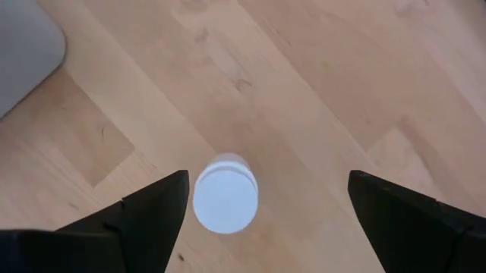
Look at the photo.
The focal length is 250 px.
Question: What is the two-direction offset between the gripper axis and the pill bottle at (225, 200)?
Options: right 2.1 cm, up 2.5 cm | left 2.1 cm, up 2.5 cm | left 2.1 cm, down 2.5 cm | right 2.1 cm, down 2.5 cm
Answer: left 2.1 cm, down 2.5 cm

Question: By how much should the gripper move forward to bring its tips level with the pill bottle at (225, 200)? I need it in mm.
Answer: 20 mm

